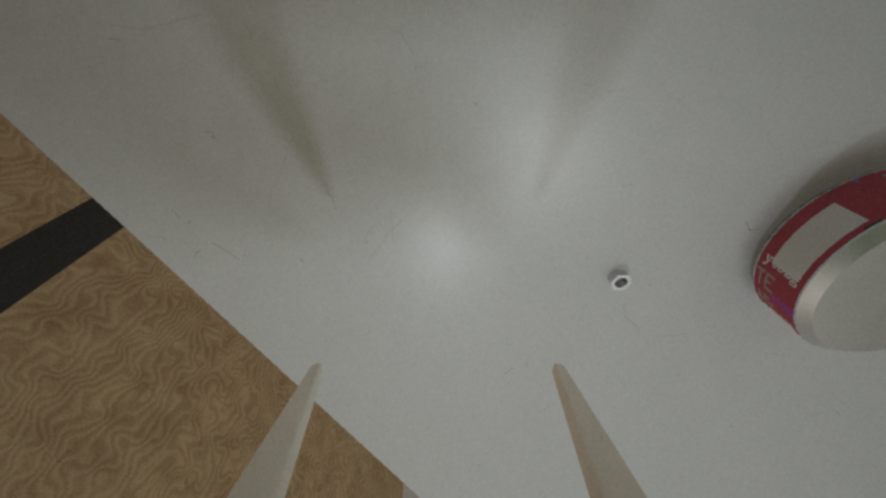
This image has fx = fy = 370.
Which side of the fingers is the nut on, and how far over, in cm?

Right: 10cm

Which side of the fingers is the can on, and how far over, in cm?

Right: 16cm

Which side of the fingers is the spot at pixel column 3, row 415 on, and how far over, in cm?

Left: 38cm

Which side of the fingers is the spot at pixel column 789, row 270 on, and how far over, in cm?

Right: 16cm

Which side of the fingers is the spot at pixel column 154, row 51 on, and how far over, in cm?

Left: 10cm

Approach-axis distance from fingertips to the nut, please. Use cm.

6cm

